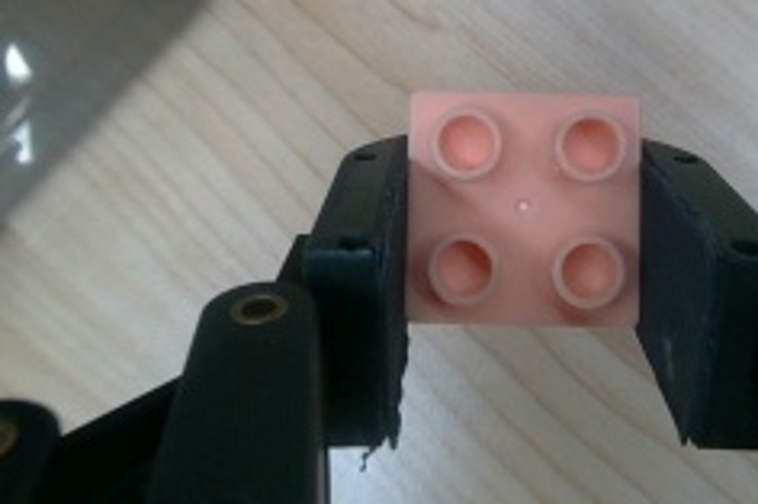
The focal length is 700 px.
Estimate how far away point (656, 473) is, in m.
0.15
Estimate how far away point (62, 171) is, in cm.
16.5
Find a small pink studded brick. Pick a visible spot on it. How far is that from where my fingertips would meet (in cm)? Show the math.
Where the fingertips would meet: pixel (503, 206), depth ≈ 11.2 cm
Small pink studded brick: pixel (521, 181), depth ≈ 10.3 cm
Forward = object depth - fingertip depth = 10.3 - 11.2 = -0.9 cm
Right of the fingertips ≈ 0.2 cm
Down from the fingertips ≈ -0.4 cm
Straight-line distance = √(forward² + right² + down²) = √((-0.9)² + 0.2² + (-0.4)²) = 1.0 cm
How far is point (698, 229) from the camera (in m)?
0.08
